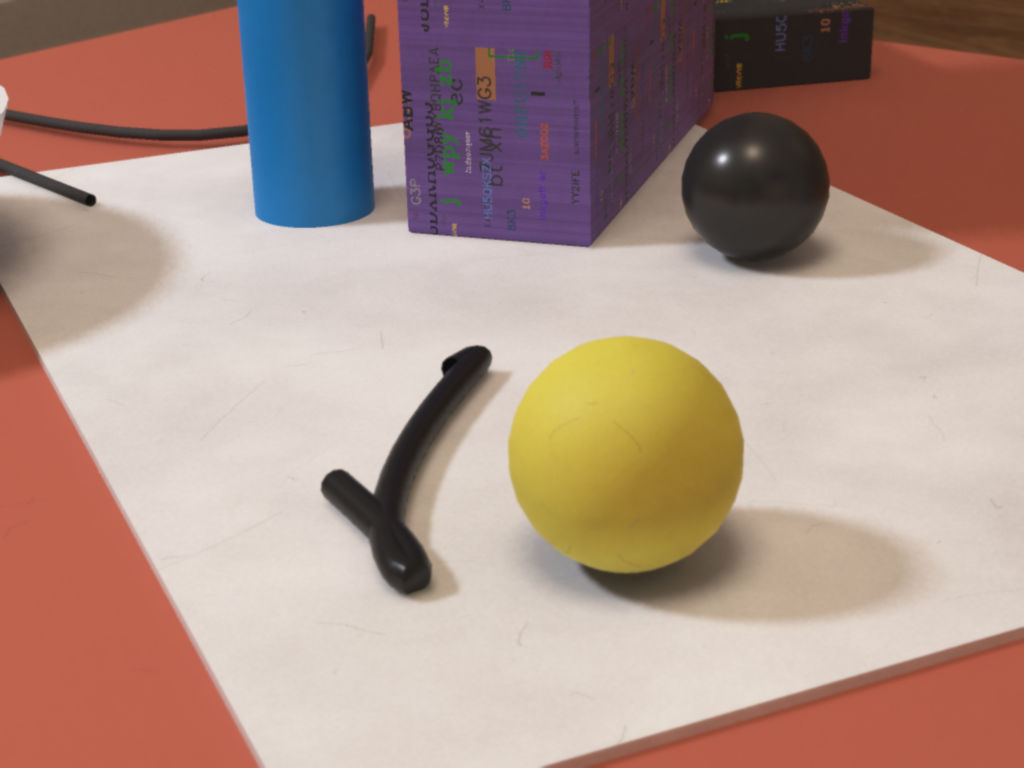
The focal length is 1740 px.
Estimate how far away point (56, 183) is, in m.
0.547
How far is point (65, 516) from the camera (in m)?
0.351
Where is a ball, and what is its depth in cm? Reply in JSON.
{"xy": [626, 454], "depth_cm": 29.6}
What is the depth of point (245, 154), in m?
0.587
